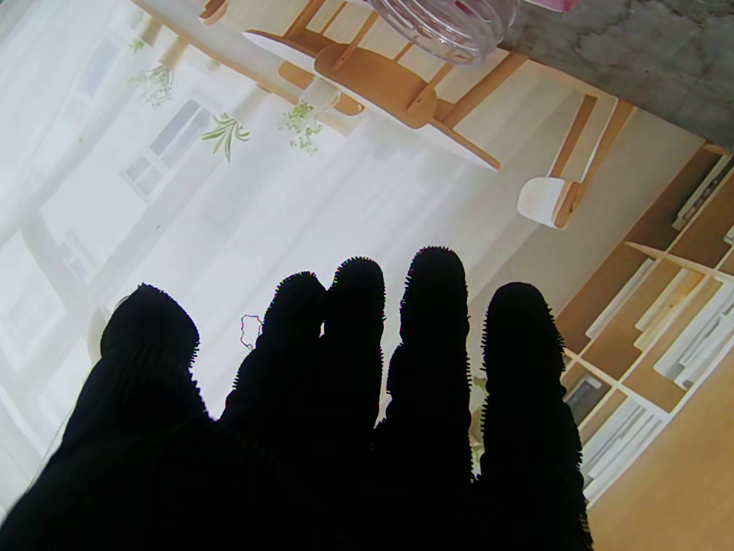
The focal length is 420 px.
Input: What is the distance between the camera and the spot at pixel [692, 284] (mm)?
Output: Roughly 377 millimeters from the viewpoint.
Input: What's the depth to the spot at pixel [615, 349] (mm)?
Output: It's about 375 millimeters away.
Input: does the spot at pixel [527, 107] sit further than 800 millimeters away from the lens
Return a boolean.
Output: False
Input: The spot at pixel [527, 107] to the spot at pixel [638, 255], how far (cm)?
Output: They're about 18.2 centimeters apart.
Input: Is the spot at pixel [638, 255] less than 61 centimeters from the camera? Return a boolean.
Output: True
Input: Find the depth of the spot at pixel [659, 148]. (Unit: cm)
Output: Depth: 41.4 centimeters.
